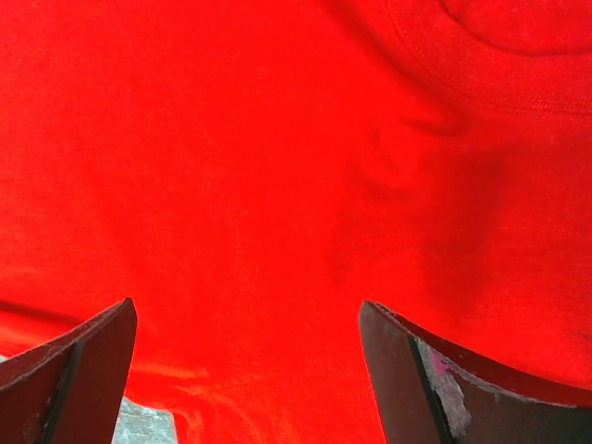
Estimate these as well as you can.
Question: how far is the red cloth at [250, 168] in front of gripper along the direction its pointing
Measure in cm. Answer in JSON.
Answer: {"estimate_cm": 9.0}

